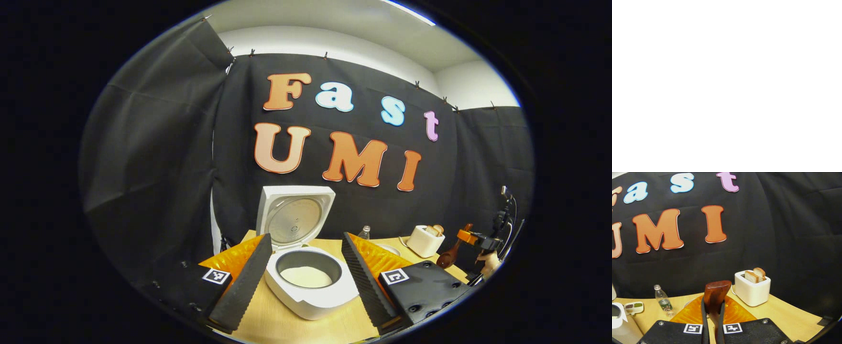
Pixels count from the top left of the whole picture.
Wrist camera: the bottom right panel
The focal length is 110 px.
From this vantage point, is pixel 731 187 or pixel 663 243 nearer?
pixel 663 243

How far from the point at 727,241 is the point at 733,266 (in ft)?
0.75

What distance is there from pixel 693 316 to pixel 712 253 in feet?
2.26

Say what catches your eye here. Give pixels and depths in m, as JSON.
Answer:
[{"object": "wooden spoon", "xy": [715, 295], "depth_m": 0.106}]

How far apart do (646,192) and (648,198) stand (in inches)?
3.47

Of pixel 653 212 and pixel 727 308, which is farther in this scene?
pixel 653 212

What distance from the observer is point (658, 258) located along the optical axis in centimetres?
63.0

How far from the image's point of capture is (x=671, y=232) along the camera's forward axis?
0.62m

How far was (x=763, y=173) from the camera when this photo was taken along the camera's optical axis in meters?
0.72

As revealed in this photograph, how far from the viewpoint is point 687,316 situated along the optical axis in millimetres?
82

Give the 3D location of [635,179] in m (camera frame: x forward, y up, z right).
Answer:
(0.393, 0.727, -0.735)

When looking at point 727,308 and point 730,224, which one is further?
point 730,224

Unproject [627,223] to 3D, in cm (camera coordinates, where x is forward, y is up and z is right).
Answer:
(48.0, 26.5, -70.9)

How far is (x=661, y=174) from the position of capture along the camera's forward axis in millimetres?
476

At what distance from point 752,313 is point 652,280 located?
2.303 ft

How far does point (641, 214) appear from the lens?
0.51 m

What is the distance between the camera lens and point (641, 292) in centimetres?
62.3

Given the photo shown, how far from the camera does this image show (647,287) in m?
0.63
